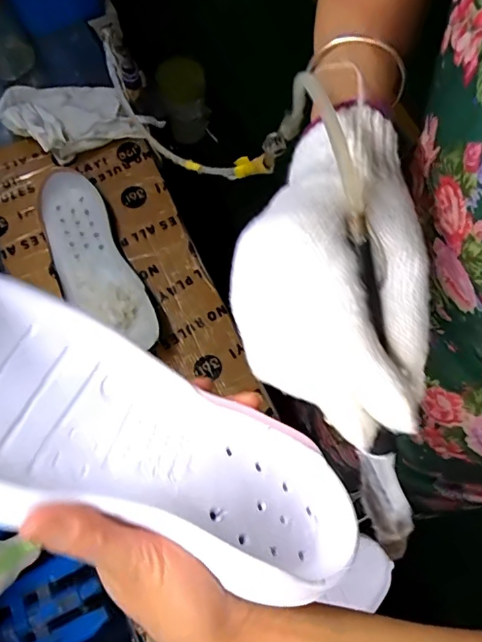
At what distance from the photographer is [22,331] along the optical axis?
0.225 metres

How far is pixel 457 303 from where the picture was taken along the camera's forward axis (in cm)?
27.1

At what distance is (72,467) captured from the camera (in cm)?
21.5

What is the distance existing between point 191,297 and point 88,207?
176mm

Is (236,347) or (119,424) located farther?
(236,347)

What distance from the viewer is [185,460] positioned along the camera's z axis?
0.243 m

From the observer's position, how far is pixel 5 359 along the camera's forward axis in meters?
0.219

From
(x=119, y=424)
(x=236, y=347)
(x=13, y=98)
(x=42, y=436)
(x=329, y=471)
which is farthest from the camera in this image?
(x=13, y=98)

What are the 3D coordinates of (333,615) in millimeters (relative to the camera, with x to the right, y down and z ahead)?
(47, 148, 247)

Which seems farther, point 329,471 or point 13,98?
point 13,98

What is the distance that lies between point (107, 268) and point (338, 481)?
1.436 ft

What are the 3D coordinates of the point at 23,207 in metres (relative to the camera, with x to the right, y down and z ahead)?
(-0.285, -0.148, 0.660)

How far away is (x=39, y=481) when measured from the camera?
203 mm

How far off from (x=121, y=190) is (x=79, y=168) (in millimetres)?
63

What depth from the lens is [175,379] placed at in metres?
0.255

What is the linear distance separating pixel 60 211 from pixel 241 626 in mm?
541

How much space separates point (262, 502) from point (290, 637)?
0.062 m

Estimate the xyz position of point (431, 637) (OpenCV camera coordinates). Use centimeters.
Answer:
(9.5, 15.8, 24.3)

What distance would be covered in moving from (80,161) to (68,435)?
541 mm

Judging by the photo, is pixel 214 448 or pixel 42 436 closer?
pixel 42 436

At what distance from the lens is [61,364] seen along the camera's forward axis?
0.775 ft

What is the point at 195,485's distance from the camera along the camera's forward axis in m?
0.239

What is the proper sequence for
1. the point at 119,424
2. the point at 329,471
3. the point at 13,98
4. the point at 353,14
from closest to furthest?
the point at 119,424 < the point at 329,471 < the point at 353,14 < the point at 13,98
